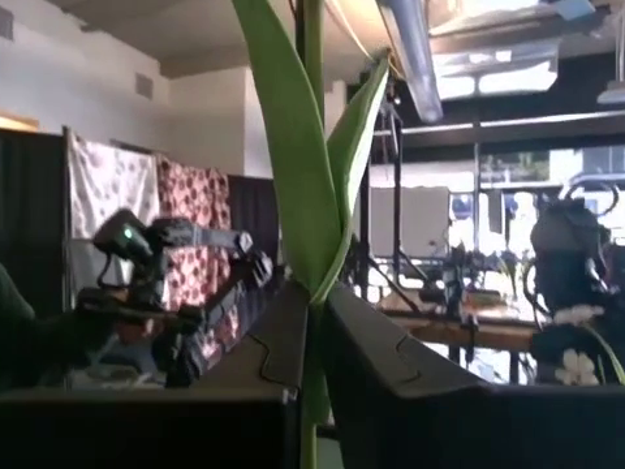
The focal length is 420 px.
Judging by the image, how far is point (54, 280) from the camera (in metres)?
2.156

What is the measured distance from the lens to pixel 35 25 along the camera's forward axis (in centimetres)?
331.4

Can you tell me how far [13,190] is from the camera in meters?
2.140

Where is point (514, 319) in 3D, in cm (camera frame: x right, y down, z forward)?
(77.7, 32.9, 169.2)

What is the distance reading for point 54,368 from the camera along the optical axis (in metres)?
0.658

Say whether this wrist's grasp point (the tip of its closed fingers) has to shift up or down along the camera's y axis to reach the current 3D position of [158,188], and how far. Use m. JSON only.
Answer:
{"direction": "up", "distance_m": 0.370}

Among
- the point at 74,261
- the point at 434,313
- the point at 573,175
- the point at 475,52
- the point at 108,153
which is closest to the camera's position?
the point at 434,313

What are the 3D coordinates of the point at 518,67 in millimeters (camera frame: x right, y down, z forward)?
(1733, -1413, 3675)

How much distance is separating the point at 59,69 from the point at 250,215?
2135 millimetres

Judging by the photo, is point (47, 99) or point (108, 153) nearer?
point (108, 153)

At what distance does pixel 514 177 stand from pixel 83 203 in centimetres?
397.4

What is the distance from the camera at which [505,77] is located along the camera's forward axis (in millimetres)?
3874

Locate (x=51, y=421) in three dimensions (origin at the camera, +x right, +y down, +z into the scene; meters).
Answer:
(-0.021, 0.015, 0.032)

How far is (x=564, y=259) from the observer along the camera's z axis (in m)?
0.470

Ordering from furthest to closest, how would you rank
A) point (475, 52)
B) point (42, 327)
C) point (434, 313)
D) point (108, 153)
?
1. point (475, 52)
2. point (108, 153)
3. point (434, 313)
4. point (42, 327)

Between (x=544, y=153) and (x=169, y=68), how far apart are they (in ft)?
13.242

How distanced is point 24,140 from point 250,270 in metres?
2.050

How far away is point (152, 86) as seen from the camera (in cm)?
451.2

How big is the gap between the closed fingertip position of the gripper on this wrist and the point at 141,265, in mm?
634

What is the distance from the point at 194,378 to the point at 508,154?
446.6cm

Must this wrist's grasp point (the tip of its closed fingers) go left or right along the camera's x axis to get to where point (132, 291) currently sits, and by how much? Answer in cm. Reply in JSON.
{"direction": "left", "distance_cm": 29.2}

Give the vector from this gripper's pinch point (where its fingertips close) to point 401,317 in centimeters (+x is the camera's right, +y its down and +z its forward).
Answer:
(34.6, 30.9, 159.9)

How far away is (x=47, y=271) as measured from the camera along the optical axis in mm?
2148

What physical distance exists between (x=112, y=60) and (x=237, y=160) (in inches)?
61.98

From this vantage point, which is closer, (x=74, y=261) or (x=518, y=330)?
(x=518, y=330)

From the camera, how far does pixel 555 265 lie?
47.8cm
